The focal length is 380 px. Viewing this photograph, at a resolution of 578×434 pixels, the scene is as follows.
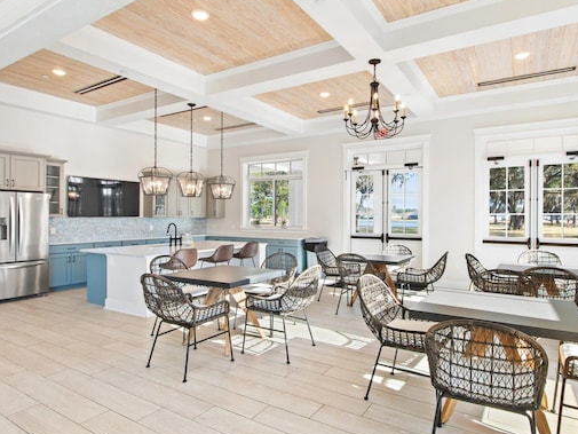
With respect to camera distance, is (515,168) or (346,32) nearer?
(346,32)

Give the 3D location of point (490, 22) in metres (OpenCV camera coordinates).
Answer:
(1.82, -1.76, 3.32)

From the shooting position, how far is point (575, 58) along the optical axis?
4561 millimetres

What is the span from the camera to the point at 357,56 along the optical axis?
4014 mm

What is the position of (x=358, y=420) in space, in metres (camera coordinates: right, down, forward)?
(0.46, 1.33, 2.51)

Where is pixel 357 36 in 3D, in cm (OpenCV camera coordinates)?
(66, -173, 357)

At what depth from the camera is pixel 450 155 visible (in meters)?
6.42

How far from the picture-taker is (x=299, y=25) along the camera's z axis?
387 centimetres

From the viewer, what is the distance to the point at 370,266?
5.40 meters

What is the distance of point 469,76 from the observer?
520 centimetres

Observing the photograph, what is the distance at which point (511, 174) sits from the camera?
6.02 metres

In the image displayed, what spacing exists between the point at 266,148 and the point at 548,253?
597cm

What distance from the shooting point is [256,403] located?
9.09ft

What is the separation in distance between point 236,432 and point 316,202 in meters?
5.95

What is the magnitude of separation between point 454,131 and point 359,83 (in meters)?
2.06

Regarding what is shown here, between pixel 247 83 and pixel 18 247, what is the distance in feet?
14.3

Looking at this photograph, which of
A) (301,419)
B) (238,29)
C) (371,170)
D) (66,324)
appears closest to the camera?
(301,419)

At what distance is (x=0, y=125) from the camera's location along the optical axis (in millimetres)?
6363

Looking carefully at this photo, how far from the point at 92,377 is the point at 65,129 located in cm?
537

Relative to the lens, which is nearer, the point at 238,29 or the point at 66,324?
the point at 238,29

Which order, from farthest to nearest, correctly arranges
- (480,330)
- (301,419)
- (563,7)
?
(563,7)
(301,419)
(480,330)

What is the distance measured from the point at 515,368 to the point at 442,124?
546cm

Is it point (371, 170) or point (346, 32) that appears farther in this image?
point (371, 170)
